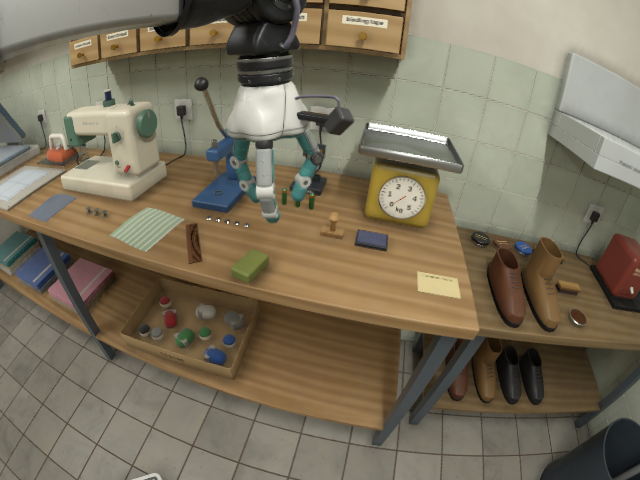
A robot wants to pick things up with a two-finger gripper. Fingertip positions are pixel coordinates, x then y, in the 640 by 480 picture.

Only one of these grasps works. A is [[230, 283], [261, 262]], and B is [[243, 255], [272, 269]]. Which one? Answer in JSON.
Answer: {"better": "B", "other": "finger_hits_object"}

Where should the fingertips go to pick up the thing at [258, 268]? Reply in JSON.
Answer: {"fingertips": [[230, 265], [263, 280]]}

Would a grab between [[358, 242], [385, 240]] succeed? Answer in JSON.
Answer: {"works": false, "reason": "too_narrow"}

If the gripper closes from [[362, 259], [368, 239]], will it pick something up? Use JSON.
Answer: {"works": false, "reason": "finger_hits_object"}

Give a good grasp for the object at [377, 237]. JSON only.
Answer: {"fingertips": [[353, 237], [388, 245]]}

